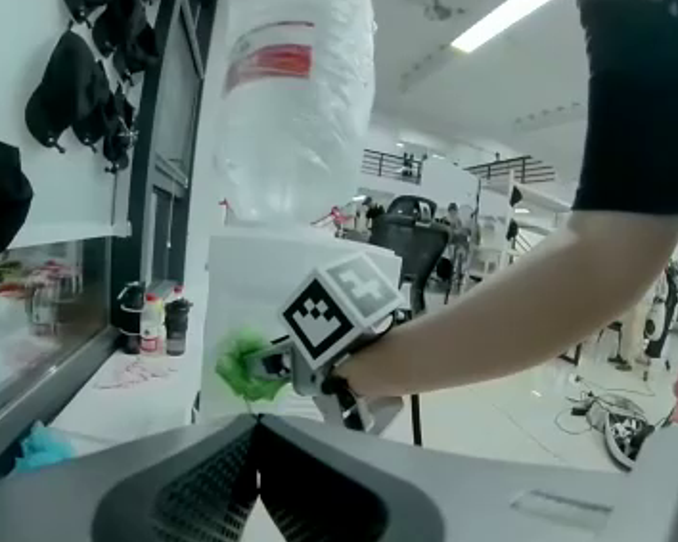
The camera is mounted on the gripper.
> Given pixel (x=518, y=234) and the cloth seen at (x=251, y=364), return the one farther from the camera.
Pixel (x=518, y=234).
> Do you think pixel (x=464, y=104) or pixel (x=326, y=43) is closer to the camera?
Pixel (x=326, y=43).
> distance from the cloth seen at (x=251, y=364) to the dispenser seen at (x=265, y=292)?
9.4 centimetres.
> If you measured from the camera, how much farther would pixel (x=35, y=405) be than pixel (x=293, y=441)?
26.6 centimetres.
> which one closer to camera, pixel (x=117, y=357) or pixel (x=293, y=41)?
Pixel (x=293, y=41).
